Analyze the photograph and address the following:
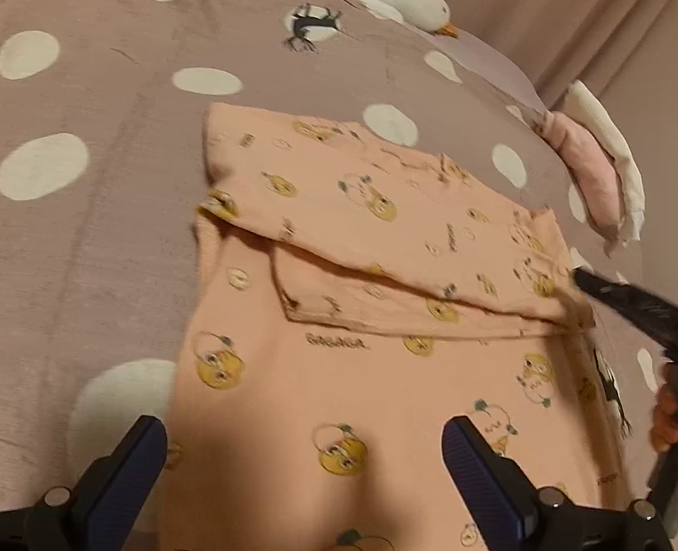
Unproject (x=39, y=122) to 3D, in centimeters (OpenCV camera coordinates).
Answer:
(-22.5, -13.0, 19.7)

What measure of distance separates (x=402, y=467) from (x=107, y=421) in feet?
0.448

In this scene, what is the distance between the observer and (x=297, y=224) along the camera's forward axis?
199 mm

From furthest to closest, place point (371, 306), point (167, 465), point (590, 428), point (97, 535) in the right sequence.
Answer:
point (590, 428), point (371, 306), point (167, 465), point (97, 535)

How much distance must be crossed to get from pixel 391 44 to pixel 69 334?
1.644 ft

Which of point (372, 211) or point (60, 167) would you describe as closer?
point (60, 167)

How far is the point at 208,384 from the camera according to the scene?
0.464 ft

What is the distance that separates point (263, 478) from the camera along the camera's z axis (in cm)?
13.0

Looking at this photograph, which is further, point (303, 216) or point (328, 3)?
point (328, 3)

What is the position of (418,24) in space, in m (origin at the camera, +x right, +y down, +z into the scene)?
(0.212, -0.643, 0.764)

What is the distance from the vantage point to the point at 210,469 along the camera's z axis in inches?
4.80

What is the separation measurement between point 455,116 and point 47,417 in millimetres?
521

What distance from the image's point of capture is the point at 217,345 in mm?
154

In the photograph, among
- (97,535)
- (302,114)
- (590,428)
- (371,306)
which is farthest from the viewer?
(302,114)

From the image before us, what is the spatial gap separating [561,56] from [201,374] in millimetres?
1609

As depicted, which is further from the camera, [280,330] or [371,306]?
[371,306]

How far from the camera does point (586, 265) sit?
0.454 m

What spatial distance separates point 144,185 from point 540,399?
31.6 centimetres

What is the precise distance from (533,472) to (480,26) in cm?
137.6

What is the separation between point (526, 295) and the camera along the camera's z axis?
0.961 feet

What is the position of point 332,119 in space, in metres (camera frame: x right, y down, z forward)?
(-0.004, -0.161, 0.356)

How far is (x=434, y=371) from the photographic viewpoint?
0.208 meters

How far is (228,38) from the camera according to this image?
35.3 cm
